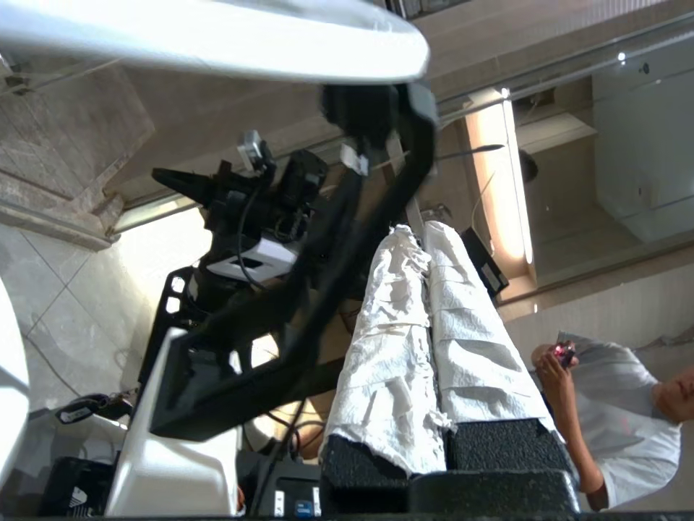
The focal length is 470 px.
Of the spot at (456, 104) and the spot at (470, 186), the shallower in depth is the spot at (456, 104).
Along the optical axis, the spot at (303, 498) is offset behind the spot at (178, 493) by 22 centimeters.
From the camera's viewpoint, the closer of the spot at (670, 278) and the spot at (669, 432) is the spot at (669, 432).
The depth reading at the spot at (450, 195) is 173 centimeters.
